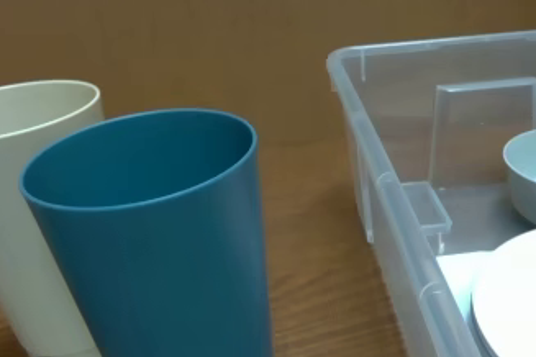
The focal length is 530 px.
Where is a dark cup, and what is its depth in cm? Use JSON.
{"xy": [115, 190], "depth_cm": 24.7}
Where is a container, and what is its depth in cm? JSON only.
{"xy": [443, 97], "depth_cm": 45.9}
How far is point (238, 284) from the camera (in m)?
0.21
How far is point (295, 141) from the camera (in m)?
0.63
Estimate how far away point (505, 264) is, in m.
0.34
